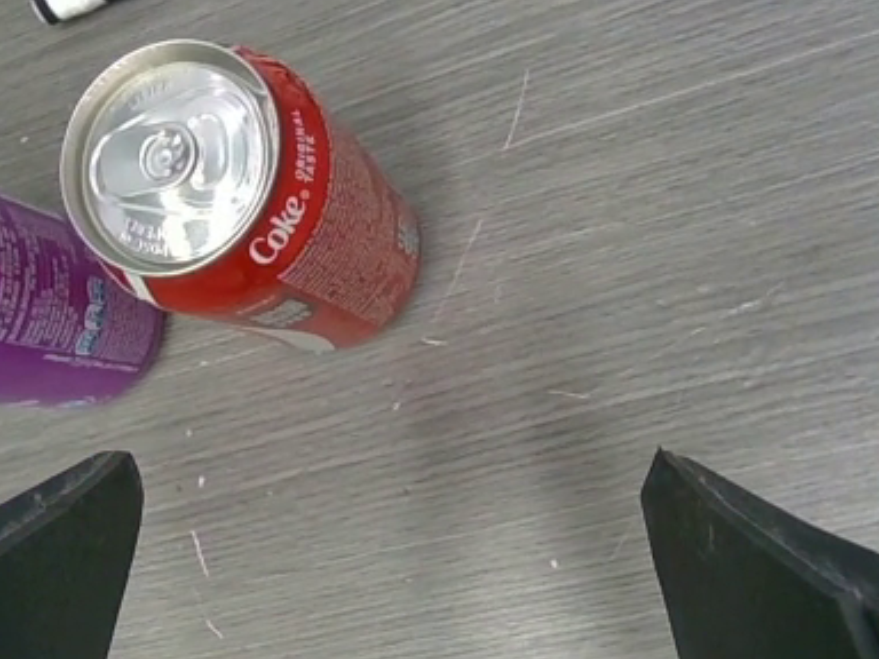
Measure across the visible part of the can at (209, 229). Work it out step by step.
Physical span ≈ 6.0 cm
Opposite edges: (137, 294), (332, 121)
Span in the image = √((332 - 137)² + (294 - 121)²) = 261 px
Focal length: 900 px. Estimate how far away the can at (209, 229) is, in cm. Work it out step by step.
Distance = focal length × physical span / span in the image = 900 × 6.0 / 261 = 20.7 cm
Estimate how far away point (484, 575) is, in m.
0.287
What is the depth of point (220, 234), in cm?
19.7
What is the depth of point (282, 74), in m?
0.206
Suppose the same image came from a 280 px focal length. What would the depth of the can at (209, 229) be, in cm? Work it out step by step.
Distance = focal length × physical span / span in the image = 280 × 6.0 / 261 = 6.4 cm
